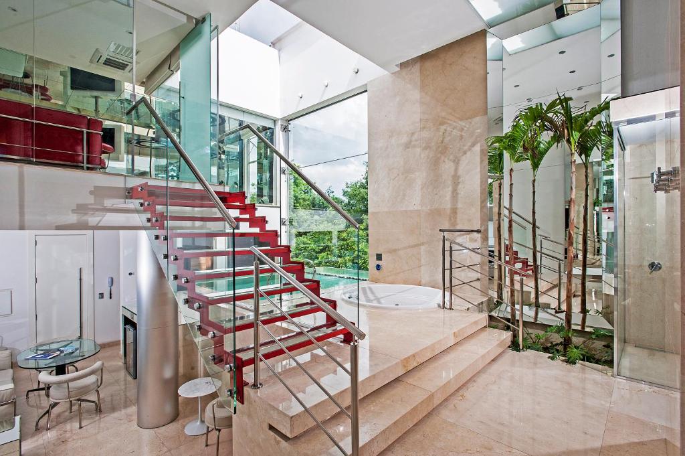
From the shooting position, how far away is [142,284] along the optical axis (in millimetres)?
4383

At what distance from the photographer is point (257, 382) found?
222 cm

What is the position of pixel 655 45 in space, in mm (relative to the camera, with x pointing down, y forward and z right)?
(-643, 1161, 1101)

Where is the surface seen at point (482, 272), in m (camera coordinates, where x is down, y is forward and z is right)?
(0.61, 4.48, 1.90)

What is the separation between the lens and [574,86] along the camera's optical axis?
11.9 ft

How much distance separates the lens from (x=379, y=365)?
255 centimetres

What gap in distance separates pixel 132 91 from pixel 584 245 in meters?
5.76

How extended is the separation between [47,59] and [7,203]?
2030 millimetres

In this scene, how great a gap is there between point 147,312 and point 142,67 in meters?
3.27

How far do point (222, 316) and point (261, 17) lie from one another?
22.1 feet

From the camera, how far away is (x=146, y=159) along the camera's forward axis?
325 centimetres

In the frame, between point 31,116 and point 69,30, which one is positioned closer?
point 31,116

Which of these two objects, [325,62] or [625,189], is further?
[325,62]

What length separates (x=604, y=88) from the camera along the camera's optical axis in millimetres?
3438

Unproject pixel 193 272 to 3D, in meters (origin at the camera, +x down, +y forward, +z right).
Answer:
(0.32, 2.40, -1.08)

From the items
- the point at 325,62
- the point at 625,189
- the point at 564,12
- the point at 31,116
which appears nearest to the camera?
the point at 625,189

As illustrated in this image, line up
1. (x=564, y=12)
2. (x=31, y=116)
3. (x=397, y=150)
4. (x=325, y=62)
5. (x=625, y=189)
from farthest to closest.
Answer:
1. (x=325, y=62)
2. (x=397, y=150)
3. (x=564, y=12)
4. (x=31, y=116)
5. (x=625, y=189)

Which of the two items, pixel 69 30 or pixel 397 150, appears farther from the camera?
pixel 397 150

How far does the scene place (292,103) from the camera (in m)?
7.16

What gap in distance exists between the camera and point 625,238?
227 cm

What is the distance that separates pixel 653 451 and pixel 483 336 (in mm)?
1769

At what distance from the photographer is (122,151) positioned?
3.48 meters

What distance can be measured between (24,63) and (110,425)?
456 cm
